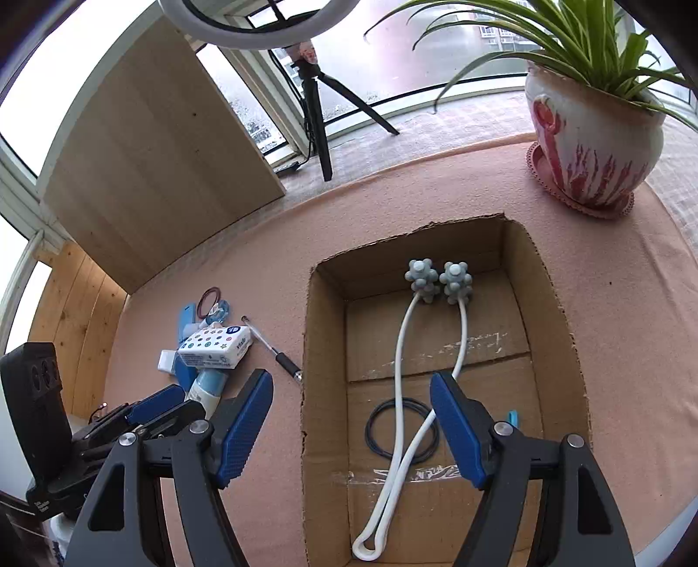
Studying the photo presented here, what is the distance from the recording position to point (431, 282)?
7.86 inches

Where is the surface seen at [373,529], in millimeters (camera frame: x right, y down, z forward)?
(17, 168, 145)

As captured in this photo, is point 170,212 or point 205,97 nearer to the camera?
point 205,97

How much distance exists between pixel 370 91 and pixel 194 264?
47.4 cm

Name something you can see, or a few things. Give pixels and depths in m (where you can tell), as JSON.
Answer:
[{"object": "black ring", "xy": [379, 432]}, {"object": "potted plant", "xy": [593, 144]}, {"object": "cardboard box", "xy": [323, 349], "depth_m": 0.203}, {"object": "white massager", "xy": [398, 358], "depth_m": 0.200}]

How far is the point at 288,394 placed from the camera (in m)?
0.25

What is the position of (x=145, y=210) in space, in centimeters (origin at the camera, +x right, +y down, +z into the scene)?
(-40.5, -18.2, 39.3)

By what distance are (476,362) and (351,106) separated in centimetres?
49.9

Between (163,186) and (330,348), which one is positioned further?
(163,186)

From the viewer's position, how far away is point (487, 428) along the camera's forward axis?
0.232 ft

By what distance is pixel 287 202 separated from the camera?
0.41 metres

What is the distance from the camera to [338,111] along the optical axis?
0.43 meters

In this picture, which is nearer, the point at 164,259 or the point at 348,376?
the point at 348,376

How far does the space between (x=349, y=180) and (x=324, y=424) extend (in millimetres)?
327

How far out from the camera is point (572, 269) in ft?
0.61

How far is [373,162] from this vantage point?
1.207ft

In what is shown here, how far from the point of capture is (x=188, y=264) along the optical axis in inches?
18.16

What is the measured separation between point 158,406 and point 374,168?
395 mm
